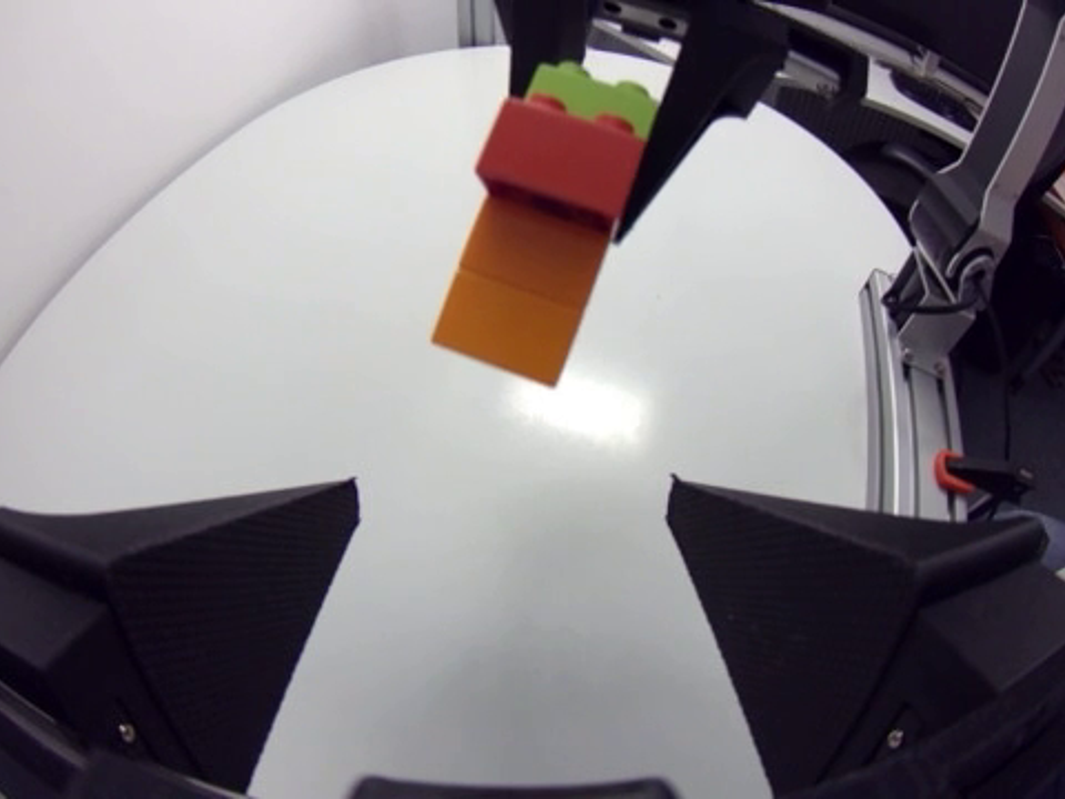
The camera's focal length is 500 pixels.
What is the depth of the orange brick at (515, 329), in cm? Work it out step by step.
True span ≈ 3.1 cm
Edge pixels: (444, 304), (569, 349)
Span in pixels = √((569 − 444)² + (349 − 304)²) = 133 px
Distance = focal length × true span ÷ span in pixels = 500 × 3.1 ÷ 133 = 11.7 cm
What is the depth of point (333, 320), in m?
0.403
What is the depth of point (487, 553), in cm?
28.6
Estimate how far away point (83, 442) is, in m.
0.327
